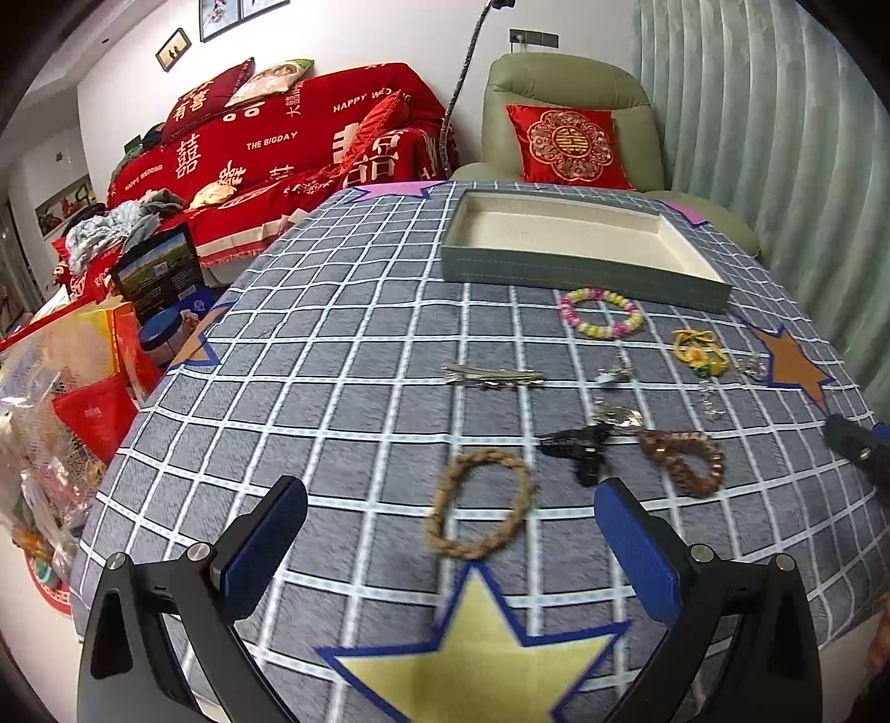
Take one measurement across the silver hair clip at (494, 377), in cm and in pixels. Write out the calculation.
Physical size ≈ 6.3 cm
Edges: (445, 373), (544, 382)
Size in pixels = √((544 − 445)² + (382 − 373)²) = 99 px
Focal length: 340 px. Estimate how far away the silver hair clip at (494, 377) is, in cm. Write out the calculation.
Distance = focal length × physical size ÷ size in pixels = 340 × 6.3 ÷ 99 = 21.6 cm
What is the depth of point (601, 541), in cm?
13.9
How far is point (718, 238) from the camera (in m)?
0.43
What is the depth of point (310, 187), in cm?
98.3
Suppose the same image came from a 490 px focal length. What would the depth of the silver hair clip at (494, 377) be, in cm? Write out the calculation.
Distance = focal length × physical size ÷ size in pixels = 490 × 6.3 ÷ 99 = 31.2 cm
